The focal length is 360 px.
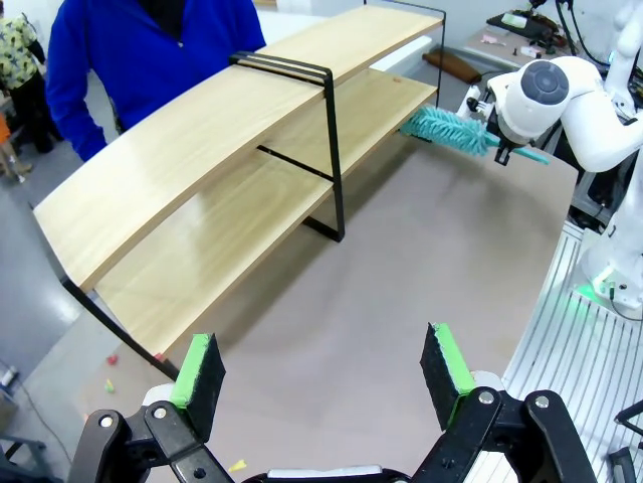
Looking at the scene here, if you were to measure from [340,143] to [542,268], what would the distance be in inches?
18.96

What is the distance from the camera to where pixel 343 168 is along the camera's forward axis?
633 millimetres

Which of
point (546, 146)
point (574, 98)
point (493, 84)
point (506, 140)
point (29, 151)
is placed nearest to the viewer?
point (574, 98)

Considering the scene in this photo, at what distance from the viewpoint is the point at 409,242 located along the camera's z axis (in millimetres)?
724

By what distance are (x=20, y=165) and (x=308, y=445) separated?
3.43 metres

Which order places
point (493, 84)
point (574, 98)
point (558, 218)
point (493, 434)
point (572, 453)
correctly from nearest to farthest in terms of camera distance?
point (572, 453), point (493, 434), point (574, 98), point (493, 84), point (558, 218)

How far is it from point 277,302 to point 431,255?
31.2 centimetres

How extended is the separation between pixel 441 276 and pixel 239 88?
0.48m

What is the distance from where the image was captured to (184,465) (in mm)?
73

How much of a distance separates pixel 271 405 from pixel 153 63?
72.8cm

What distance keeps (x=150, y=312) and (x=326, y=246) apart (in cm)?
37.1

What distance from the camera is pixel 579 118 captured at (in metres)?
0.46

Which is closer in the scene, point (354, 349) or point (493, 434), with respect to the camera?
point (493, 434)

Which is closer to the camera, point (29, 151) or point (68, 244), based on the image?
point (68, 244)

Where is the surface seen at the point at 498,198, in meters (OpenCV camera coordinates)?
(0.412, -0.111, 0.775)

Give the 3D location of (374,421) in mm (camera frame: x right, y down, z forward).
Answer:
(82, 270, 519)

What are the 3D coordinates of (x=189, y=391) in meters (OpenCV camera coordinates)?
(-0.041, 0.045, 0.102)

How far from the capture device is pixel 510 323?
1.941 feet

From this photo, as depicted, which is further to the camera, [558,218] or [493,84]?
[558,218]

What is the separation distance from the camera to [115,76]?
2.195 ft

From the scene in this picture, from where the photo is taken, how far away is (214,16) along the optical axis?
2.247 feet

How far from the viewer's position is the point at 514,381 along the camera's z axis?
0.66 meters

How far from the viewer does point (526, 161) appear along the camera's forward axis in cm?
84.8
